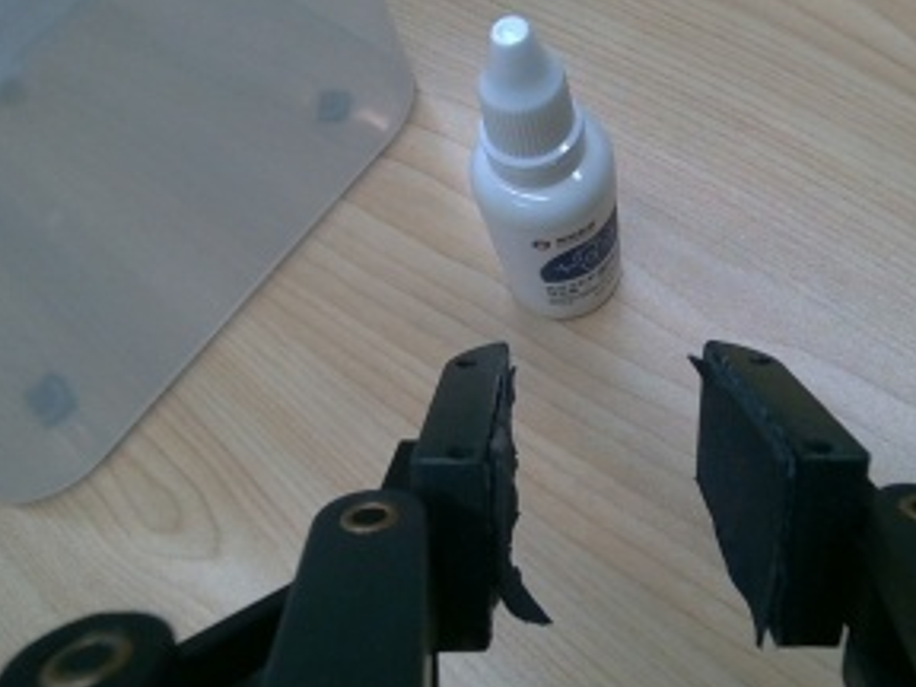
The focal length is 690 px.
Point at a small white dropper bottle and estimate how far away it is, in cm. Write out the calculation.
Position in the image: (545, 173)
Opposite edges: (468, 171), (611, 164)
Apparent span = √((611 − 468)² + (171 − 164)²) = 143 px
Real span ≈ 2.9 cm
Distance from the camera = focal length × real span ÷ apparent span = 690 × 2.9 ÷ 143 = 14.0 cm
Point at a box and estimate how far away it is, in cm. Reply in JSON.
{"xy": [84, 208], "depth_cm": 14.0}
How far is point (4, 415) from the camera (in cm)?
15.3
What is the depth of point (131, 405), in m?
0.182
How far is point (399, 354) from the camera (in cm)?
18.6
